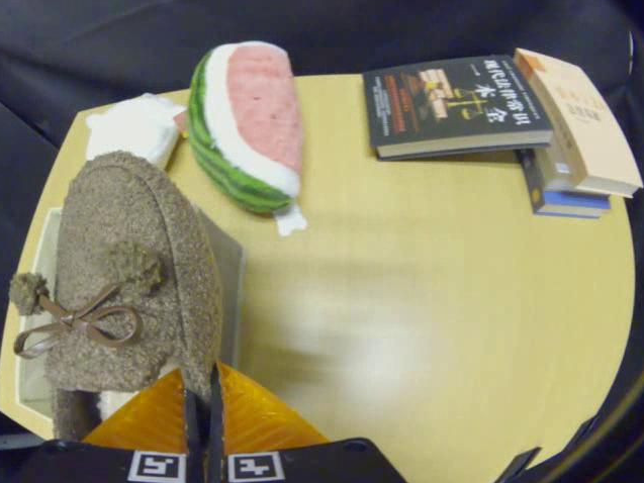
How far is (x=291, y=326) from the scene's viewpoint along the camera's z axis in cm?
38.3

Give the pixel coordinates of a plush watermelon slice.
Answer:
[246,126]

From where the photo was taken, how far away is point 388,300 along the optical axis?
1.274 feet

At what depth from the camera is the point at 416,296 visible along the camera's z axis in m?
0.39

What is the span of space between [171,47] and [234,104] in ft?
1.27

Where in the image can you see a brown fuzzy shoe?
(130, 259)

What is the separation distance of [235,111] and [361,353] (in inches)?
14.01

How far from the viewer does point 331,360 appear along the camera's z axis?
0.36 meters

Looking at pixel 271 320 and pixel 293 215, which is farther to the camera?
pixel 293 215

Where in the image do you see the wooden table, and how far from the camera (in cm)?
(448,307), 38.0 cm

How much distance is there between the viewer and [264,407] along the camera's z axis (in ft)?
0.34

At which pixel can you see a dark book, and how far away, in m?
[454,105], 0.396 m

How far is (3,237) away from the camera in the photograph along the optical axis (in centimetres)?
63.3

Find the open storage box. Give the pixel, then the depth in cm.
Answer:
(231, 283), 36.1 cm

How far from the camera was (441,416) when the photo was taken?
0.32 meters

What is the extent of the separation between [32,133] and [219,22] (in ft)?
2.38

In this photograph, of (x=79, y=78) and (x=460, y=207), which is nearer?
(x=460, y=207)

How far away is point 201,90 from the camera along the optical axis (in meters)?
0.35

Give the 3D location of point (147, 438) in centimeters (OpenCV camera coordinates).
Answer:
(-4.5, 7.0, 7.0)

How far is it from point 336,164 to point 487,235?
0.25 meters

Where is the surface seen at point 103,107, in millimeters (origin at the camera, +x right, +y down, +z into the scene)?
(-500, -378, 590)
